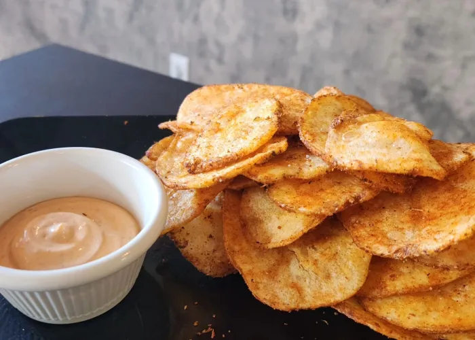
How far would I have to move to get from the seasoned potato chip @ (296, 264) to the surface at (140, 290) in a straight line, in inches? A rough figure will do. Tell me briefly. Around 3 in.
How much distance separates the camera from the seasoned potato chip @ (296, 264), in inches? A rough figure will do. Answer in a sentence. It's roughly 12 in from the lens.
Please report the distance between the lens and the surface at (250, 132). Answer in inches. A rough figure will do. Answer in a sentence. The surface at (250, 132) sits about 12 in away.
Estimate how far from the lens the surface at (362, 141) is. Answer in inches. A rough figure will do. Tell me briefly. About 11 in from the camera.
